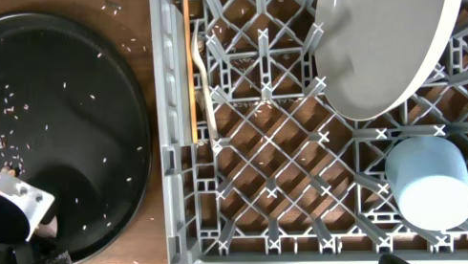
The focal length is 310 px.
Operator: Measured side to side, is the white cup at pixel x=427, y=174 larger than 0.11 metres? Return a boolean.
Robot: false
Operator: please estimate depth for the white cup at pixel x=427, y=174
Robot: The white cup at pixel x=427, y=174 sits about 0.282 metres away.
